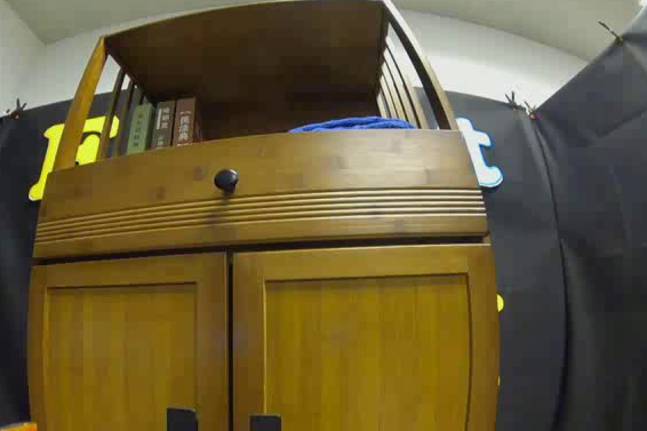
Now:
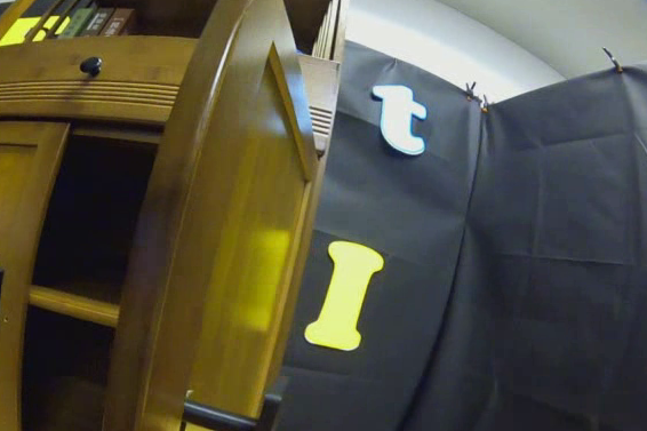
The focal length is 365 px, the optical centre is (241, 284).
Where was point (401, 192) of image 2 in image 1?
[497, 226]
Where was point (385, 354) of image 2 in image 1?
[524, 388]
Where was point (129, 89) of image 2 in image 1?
[278, 203]
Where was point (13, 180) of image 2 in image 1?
[178, 322]
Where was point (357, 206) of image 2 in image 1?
hidden
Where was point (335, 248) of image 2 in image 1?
hidden
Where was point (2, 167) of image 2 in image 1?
[160, 308]
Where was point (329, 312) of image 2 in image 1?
hidden
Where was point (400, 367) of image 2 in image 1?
[539, 394]
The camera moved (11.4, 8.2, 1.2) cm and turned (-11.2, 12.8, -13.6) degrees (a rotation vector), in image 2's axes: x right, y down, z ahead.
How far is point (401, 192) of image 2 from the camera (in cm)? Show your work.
Same point in image 1: (497, 226)
Lens distortion: too large to triangulate
Estimated depth ≈ 90.7 cm
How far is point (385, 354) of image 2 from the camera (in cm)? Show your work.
Same point in image 1: (524, 388)
Lens distortion: too large to triangulate
Estimated depth ≈ 95.7 cm
